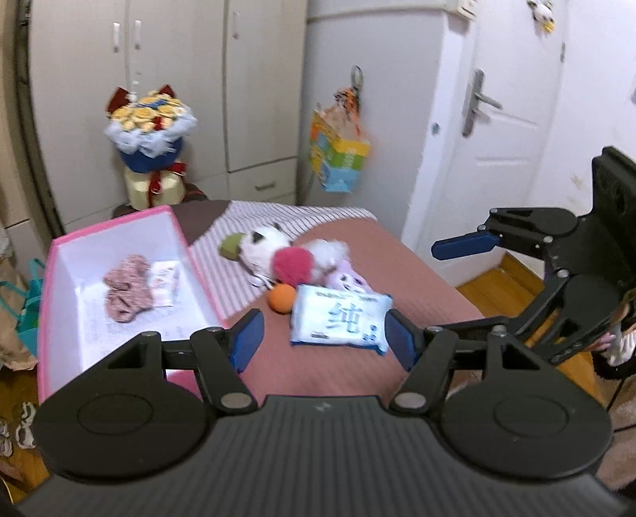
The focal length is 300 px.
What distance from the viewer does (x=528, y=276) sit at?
56.41 inches

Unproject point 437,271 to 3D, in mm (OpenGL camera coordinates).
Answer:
(501, -108, -1204)

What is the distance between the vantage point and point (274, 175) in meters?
1.302

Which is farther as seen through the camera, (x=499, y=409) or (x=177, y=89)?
(x=177, y=89)

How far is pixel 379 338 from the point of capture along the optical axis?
0.364m

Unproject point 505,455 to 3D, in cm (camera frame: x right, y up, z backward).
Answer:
(3.5, -4.0, -3.7)

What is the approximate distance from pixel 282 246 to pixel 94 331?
1.047 feet

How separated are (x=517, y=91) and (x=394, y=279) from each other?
934 millimetres

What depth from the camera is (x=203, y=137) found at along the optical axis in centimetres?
99.3

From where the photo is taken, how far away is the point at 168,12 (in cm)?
63.9

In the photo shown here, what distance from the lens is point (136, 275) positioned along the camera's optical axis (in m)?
0.352

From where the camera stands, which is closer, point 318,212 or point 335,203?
point 318,212

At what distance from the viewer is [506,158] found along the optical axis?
1.008 metres

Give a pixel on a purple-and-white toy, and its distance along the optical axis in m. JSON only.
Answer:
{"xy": [347, 280], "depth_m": 0.425}

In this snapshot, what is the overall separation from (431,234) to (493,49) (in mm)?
688

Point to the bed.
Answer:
[354,245]

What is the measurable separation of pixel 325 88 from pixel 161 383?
1185 millimetres

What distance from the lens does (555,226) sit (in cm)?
17.4

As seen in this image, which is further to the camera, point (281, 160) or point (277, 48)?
point (281, 160)
